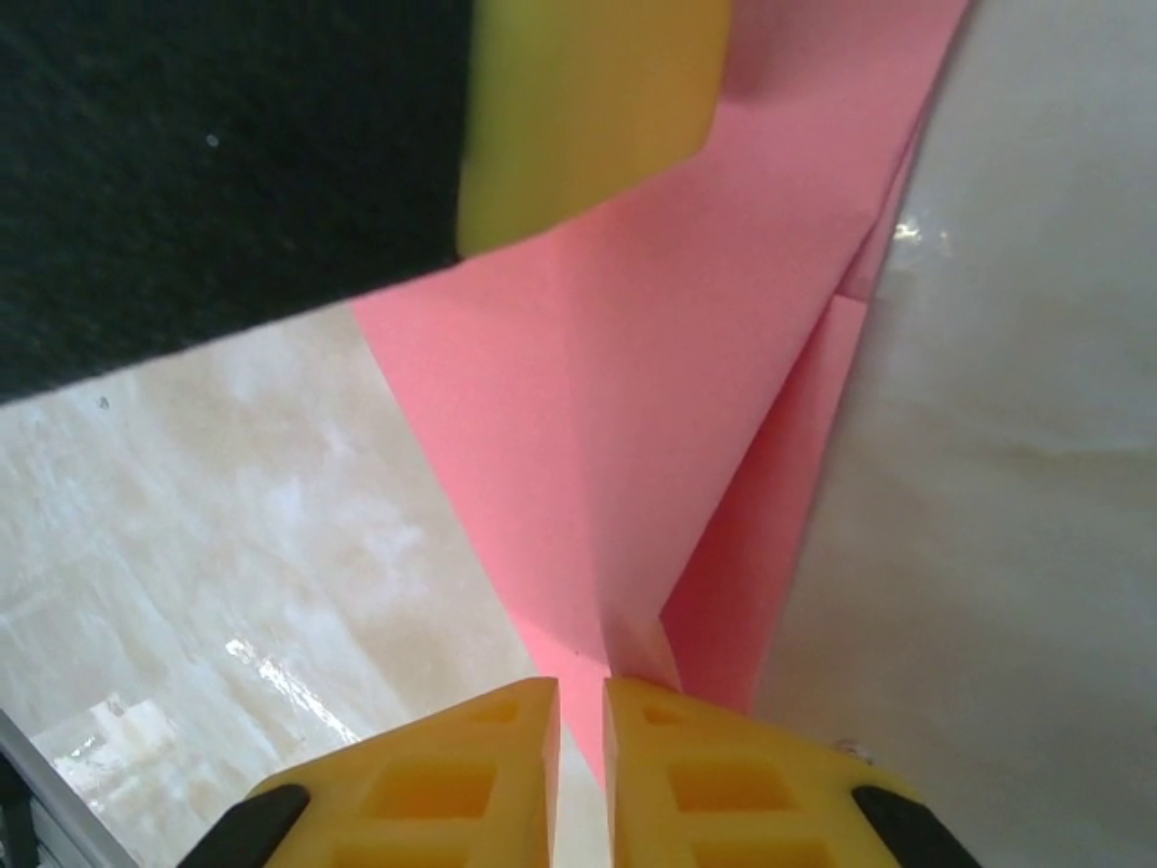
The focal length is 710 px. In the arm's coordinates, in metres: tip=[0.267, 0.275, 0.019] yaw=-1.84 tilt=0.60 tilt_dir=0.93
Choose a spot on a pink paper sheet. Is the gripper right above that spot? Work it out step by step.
Pink paper sheet: at (617, 387)
Spot straight below the gripper: (625, 669)
Gap right in the picture ~ -0.002 m
Gap up in the picture ~ 0.041 m
Picture right, in the arm's axes = (cos(yaw), sin(yaw)) = (cos(-1.84), sin(-1.84)) = (-0.266, -0.964)
Picture up, in the arm's axes = (-sin(yaw), cos(yaw)) = (0.964, -0.266)
Move = gap right * picture right + gap up * picture up = -0.002 * (-0.266, -0.964) + 0.041 * (0.964, -0.266) = (0.040, -0.009) m
Goal = tip + move = (0.267, 0.275) + (0.040, -0.009) = (0.307, 0.266) m
Distance to move = sqrt(0.040**2 + (-0.009)**2) = 0.041 m
Lined up (within 0.02 m)? 0.041 >= 0.02, so no
